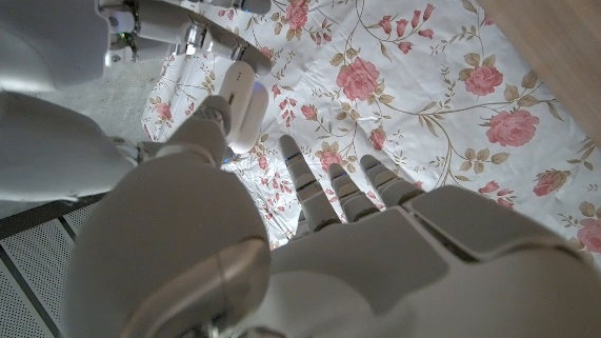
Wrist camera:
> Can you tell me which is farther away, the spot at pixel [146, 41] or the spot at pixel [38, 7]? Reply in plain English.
Farther: the spot at pixel [146, 41]
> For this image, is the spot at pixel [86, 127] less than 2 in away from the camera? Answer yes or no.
no
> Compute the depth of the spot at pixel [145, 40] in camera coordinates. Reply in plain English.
About 5.5 in from the camera.
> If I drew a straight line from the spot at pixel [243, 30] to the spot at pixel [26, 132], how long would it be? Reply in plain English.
Straight line: 22.9 in.
